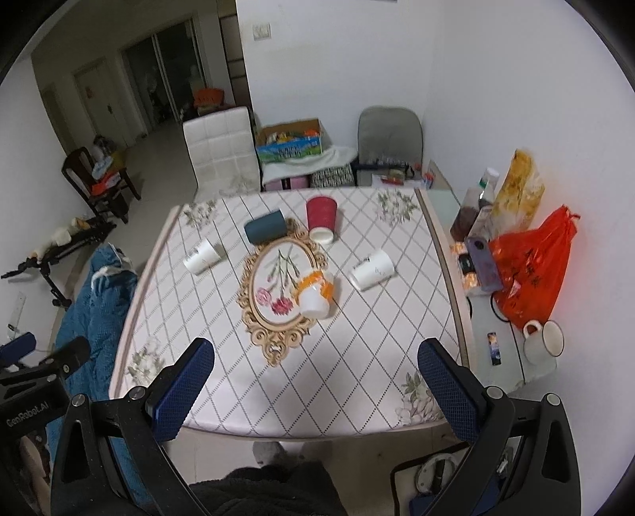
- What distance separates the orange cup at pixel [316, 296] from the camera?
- around 482mm
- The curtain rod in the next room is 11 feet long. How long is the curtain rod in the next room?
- The curtain rod in the next room is 11 feet long.
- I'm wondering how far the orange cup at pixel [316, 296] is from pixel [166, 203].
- around 2161mm
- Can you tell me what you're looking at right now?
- I'm looking down at a table with a patterned white tablecloth and several cups on it, in a room with white walls.
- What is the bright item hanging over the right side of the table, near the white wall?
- A red plastic bag
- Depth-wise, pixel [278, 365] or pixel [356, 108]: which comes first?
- pixel [278, 365]
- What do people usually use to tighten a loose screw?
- A screwdriver
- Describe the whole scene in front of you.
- A table covered with a white diamond-patterned, floral tablecloth stands in a white-walled room, with several cups scattered on it. Chairs and a cardboard box are behind it, and bags, bottles and a mug crowd its right side. Dark gripper jaws show at the bottom, and a doorway area is visible at the upper left.
